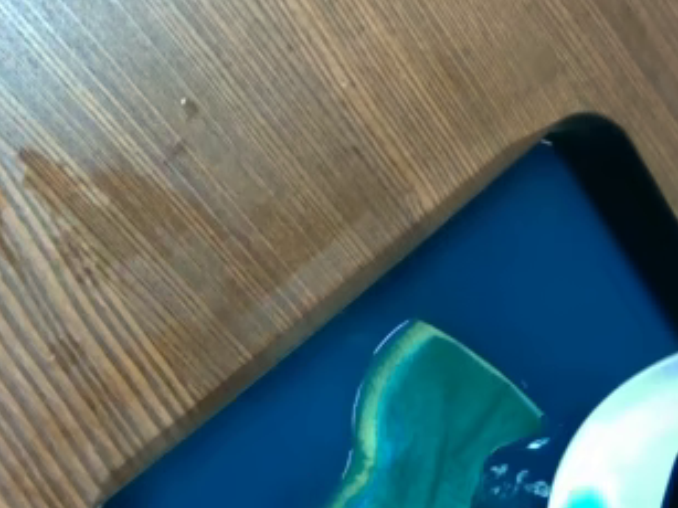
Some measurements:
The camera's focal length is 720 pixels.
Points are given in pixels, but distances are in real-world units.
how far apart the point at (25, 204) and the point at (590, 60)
25.7 cm

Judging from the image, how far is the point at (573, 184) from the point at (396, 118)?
8.8 cm

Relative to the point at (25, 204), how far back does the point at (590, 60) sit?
7.2 cm

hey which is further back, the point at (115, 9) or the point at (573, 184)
the point at (573, 184)

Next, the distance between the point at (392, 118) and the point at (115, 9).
12.1 cm

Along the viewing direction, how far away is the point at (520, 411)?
30.0 cm

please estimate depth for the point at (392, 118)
30.8 cm

